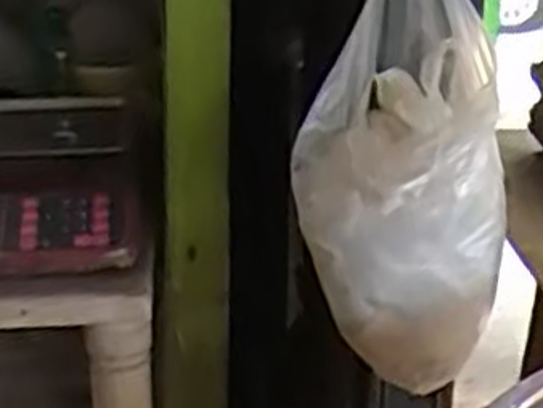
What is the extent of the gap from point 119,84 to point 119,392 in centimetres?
36.1

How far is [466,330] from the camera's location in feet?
3.192

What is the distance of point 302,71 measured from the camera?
5.330ft

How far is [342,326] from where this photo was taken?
96.8 cm

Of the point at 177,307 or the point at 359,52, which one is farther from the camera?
the point at 177,307

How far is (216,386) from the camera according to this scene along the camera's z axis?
4.387 feet

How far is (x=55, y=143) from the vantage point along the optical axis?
1495 mm

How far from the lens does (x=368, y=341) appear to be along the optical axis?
3.252 feet

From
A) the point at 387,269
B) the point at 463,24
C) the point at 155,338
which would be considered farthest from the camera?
the point at 155,338

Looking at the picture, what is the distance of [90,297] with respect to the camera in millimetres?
1126

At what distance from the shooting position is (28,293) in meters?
1.098

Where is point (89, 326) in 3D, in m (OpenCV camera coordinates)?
(-0.179, 0.121, 1.133)

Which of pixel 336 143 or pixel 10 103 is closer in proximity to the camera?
pixel 336 143

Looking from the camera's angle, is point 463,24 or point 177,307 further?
point 177,307

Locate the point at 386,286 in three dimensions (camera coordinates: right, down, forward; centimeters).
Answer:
(9.5, 6.8, 93.2)

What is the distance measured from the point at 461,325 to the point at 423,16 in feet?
0.924

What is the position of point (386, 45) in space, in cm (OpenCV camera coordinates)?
(10.3, -14.2, 101.2)

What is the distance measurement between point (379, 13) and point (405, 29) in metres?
0.042

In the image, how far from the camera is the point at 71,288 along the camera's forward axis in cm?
112.3

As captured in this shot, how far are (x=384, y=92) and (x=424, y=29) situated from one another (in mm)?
87

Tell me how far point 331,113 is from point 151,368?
412mm

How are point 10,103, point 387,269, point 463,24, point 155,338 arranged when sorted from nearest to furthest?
point 387,269 < point 463,24 < point 155,338 < point 10,103

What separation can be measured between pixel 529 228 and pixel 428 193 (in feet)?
0.961
